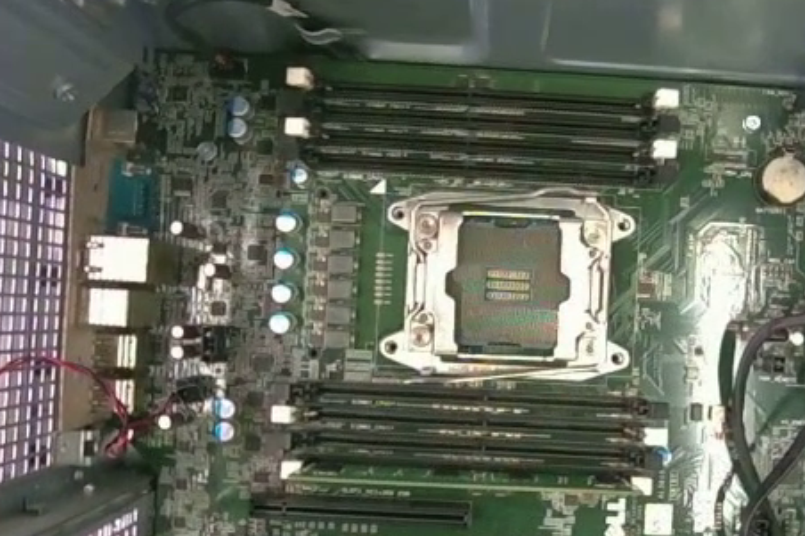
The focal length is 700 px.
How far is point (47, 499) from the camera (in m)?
0.25
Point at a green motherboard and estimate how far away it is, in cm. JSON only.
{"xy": [469, 284], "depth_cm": 29.2}
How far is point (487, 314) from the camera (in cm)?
29.2
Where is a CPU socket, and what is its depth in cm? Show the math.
Pixel: (508, 269)
Edge pixels: (409, 279), (608, 287)
Size in pixels = √((608 - 409)² + (287 - 279)²) = 199 px
True size ≈ 8.3 cm
Depth = focal length · true size / size in pixels = 700 · 8.3 / 199 = 29.2 cm
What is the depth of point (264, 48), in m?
0.29
